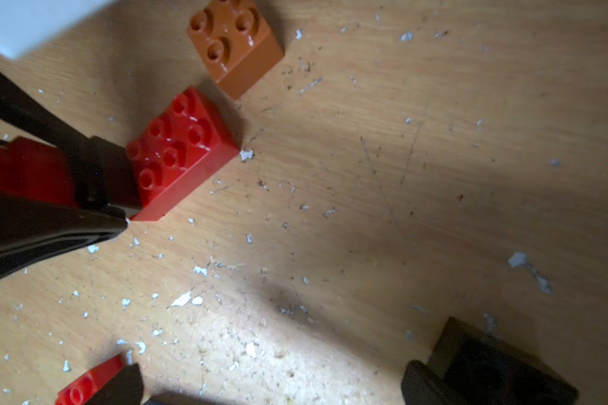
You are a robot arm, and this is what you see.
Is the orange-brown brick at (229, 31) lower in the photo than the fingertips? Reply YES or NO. NO.
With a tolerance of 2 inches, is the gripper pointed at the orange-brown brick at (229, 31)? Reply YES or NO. NO.
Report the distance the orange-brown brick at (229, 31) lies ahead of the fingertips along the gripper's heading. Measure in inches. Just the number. 3.2
